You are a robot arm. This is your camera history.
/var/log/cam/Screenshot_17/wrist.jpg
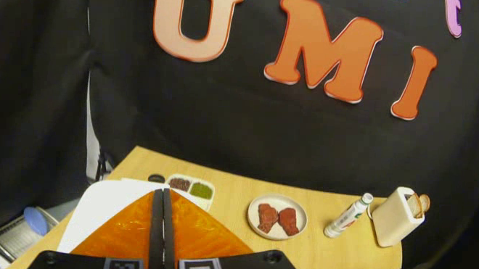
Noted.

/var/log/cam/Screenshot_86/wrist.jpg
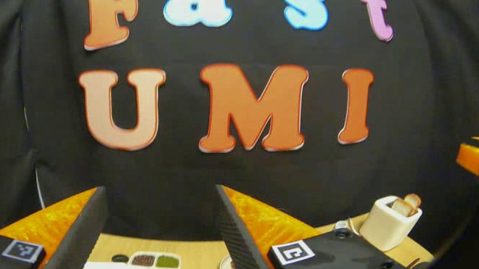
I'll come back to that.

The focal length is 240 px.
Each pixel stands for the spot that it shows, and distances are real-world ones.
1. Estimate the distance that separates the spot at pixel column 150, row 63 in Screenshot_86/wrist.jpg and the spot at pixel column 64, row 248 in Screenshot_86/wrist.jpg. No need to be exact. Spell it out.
seventy-nine centimetres
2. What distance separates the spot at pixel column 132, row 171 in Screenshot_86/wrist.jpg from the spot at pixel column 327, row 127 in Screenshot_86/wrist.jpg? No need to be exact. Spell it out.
seventy-five centimetres
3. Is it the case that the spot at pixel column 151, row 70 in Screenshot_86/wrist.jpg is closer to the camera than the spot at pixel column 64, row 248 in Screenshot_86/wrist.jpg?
no
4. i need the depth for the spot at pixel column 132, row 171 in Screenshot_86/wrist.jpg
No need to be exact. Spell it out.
eighty-two centimetres
